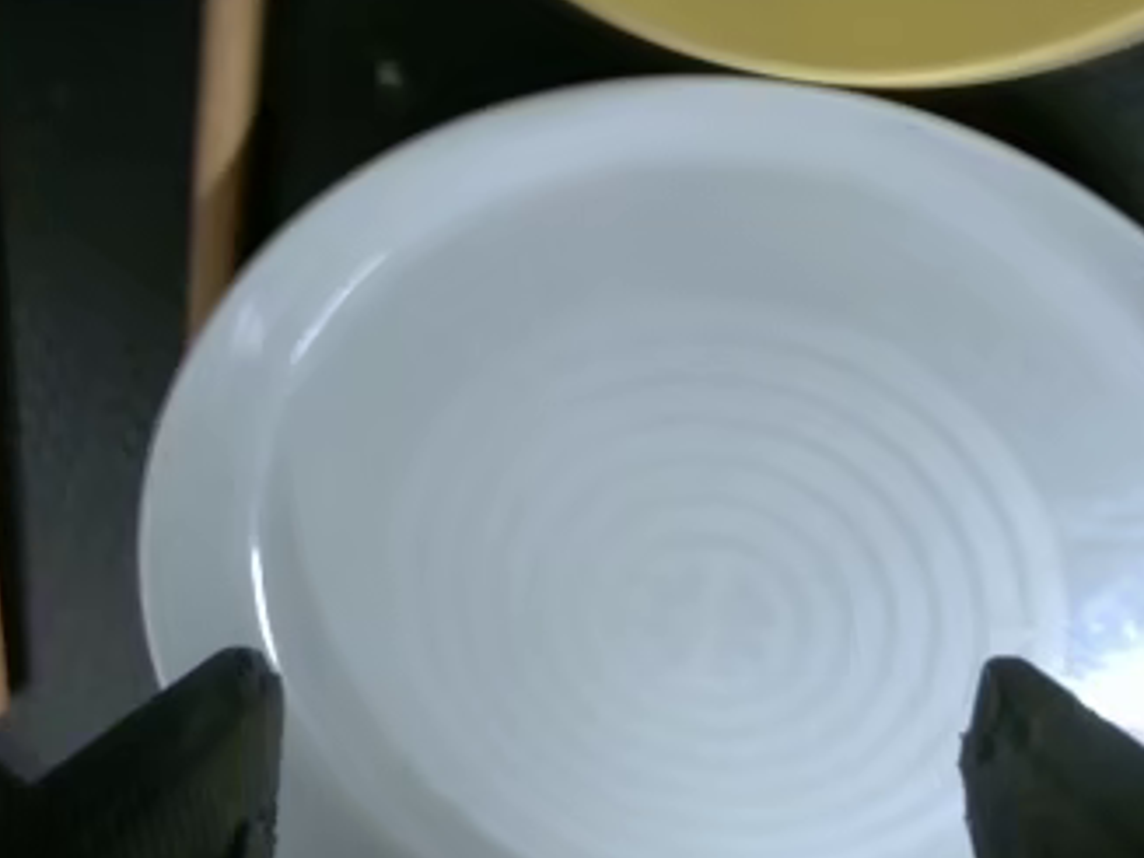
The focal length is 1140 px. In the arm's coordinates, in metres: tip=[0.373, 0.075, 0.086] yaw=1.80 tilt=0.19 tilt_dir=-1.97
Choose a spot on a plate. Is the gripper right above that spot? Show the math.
Plate: at (715, 414)
Going straight down, the gripper lands at: (707, 346)
Gap right in the image ≈ 0.001 m
Gap up in the image ≈ -0.012 m
Image right, in the arm's axes = (cos(yaw), sin(yaw)) = (cos(1.80), sin(1.80)) = (-0.227, 0.974)
Image up, in the arm's axes = (-sin(yaw), cos(yaw)) = (-0.974, -0.227)
Move = gap right · image right + gap up · image up = 0.001 · (-0.227, 0.974) + (-0.012) · (-0.974, -0.227) = (0.011, 0.004) m
Target = tip + move = (0.373, 0.075) + (0.011, 0.004) = (0.384, 0.079) m
Length of the move = √(0.011² + 0.004²) = 0.012 m
Lined up (within 0.02 m)? 0.012 < 0.02, so yes
